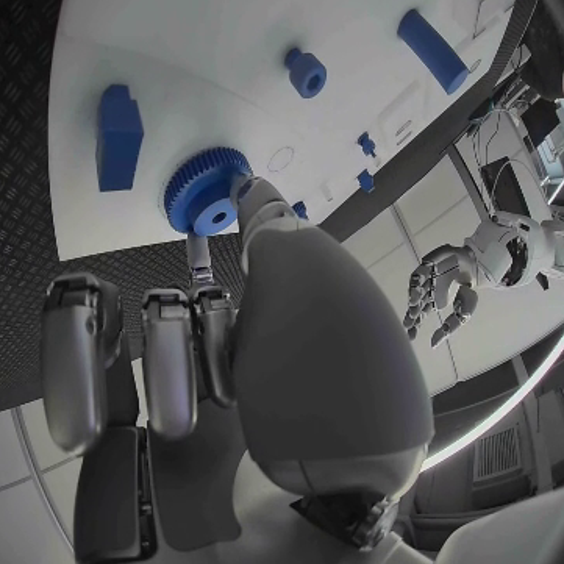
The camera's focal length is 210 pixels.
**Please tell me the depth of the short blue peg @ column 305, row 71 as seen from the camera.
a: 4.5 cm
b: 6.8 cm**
b

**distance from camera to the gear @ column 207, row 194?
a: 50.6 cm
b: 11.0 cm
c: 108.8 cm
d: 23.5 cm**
b

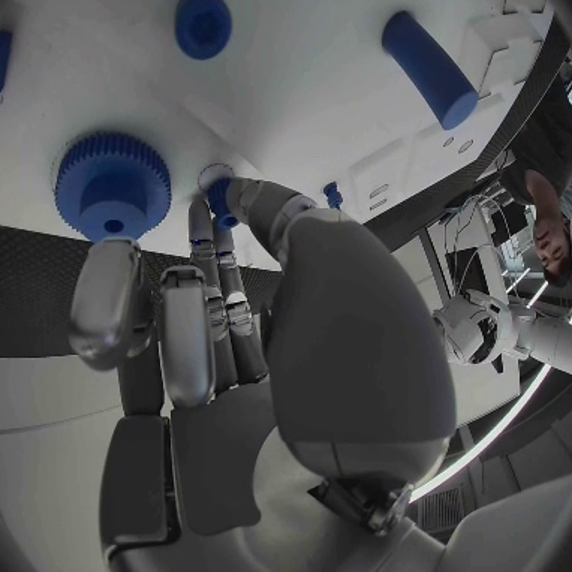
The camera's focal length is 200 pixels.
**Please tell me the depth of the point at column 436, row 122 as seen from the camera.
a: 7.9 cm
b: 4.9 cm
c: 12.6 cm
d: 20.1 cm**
c

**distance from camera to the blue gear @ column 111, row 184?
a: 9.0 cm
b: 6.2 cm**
b

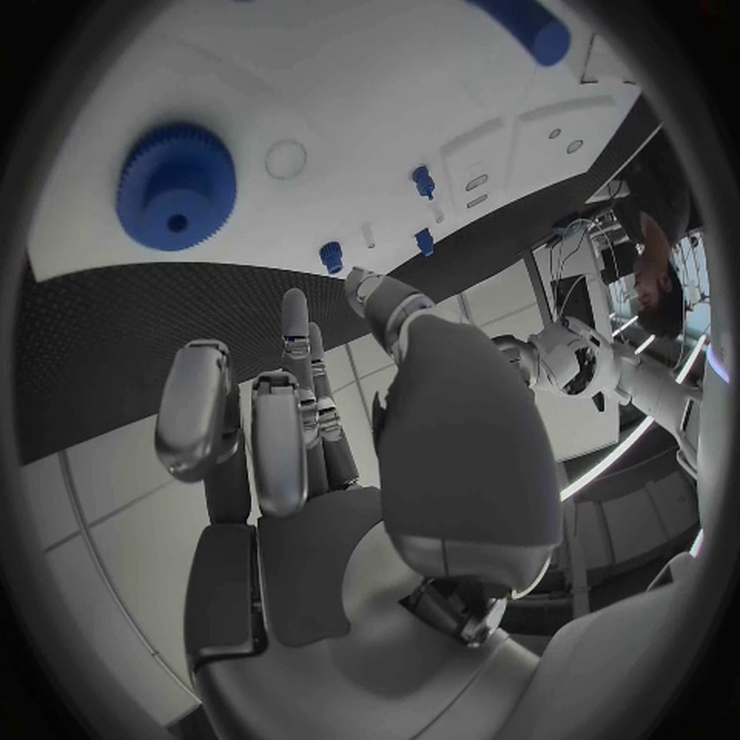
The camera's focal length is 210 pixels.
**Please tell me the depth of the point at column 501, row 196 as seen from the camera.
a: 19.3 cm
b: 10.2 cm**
a

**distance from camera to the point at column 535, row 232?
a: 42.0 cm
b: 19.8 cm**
a

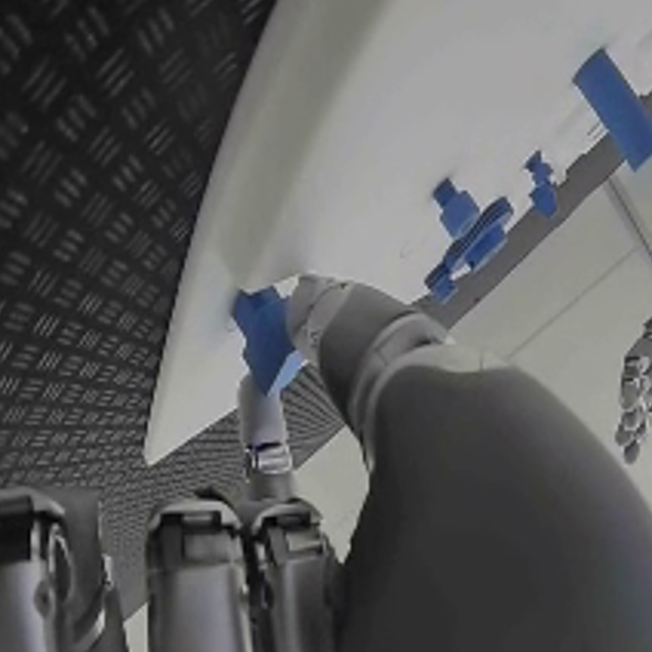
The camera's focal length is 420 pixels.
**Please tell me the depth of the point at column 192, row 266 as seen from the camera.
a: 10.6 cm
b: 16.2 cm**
a

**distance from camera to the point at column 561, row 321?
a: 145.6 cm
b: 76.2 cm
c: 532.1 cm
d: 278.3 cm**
a

